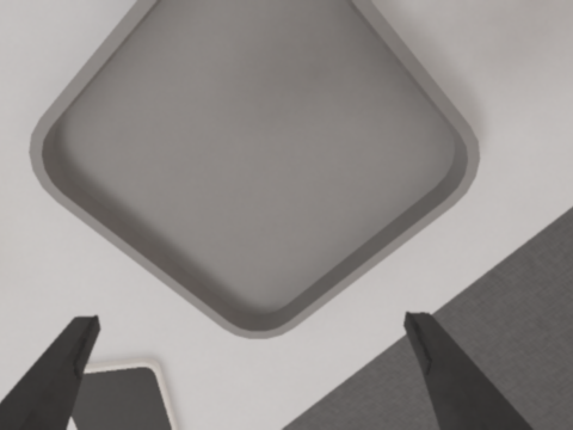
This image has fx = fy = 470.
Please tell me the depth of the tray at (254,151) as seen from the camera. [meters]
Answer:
0.263 m
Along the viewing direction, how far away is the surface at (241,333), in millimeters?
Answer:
298 mm
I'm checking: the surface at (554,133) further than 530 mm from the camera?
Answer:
no
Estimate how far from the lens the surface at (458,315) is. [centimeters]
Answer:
113.3 cm
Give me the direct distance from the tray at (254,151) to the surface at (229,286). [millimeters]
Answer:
93 mm
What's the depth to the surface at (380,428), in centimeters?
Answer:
128.6 cm
